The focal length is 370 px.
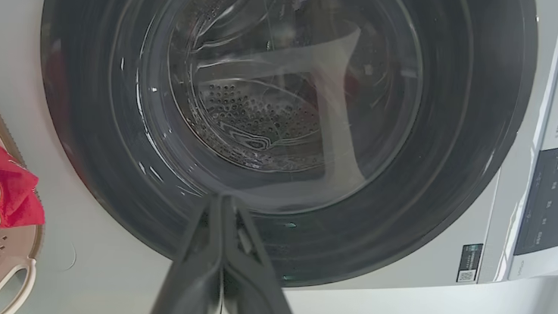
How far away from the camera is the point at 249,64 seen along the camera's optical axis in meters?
0.422

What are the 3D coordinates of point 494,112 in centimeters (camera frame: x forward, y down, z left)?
(36.5, -4.0, -19.5)

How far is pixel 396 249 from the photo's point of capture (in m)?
0.423

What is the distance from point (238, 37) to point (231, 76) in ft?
0.145

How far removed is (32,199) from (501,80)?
48.6 cm

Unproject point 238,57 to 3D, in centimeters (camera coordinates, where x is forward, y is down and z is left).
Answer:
(41.9, -11.1, 4.5)

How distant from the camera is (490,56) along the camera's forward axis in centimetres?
34.7

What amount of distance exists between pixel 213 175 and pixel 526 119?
0.337 m

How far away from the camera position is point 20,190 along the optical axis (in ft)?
1.212

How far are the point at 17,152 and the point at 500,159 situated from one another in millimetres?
522

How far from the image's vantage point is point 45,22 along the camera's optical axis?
32.3cm

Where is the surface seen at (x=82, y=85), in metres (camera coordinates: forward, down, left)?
(0.347, -0.071, 0.194)

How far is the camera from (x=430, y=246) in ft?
1.532

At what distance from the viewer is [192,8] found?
1.253 ft

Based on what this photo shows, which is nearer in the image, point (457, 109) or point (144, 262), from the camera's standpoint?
point (457, 109)

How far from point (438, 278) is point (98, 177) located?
1.415ft

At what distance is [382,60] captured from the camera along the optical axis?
41.0 centimetres

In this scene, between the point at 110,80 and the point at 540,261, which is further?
the point at 540,261

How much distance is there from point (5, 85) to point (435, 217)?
487mm

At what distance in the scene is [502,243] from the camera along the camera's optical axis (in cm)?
46.3
